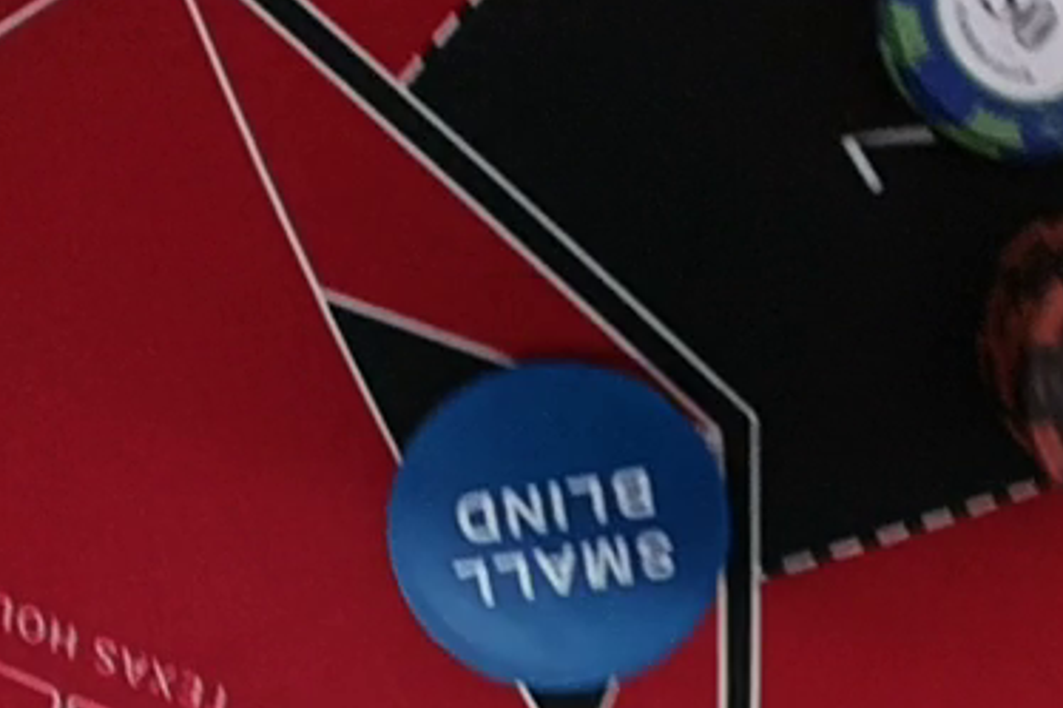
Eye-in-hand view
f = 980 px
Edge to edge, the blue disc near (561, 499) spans 4.8 centimetres.
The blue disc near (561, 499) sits 13.7 centimetres from the camera.
